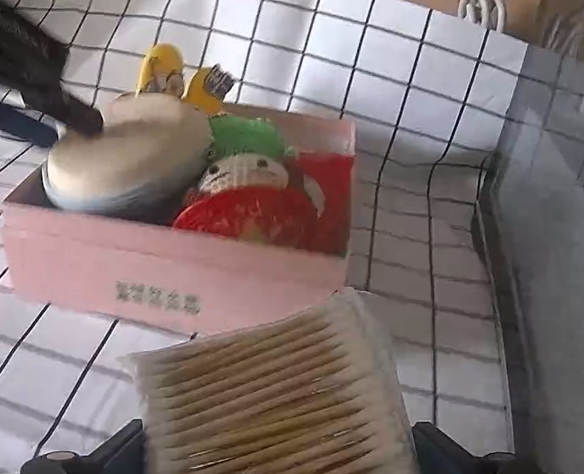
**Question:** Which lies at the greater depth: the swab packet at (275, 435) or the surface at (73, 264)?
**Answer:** The surface at (73, 264).

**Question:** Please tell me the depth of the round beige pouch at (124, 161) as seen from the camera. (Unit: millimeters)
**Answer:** 266 millimeters.

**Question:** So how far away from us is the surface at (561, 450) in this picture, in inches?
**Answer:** 7.5 inches.

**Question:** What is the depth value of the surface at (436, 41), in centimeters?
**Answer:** 38.3 centimeters.

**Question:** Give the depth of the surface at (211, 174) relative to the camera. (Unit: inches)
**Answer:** 10.7 inches.

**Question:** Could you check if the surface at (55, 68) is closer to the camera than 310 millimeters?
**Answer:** Yes.

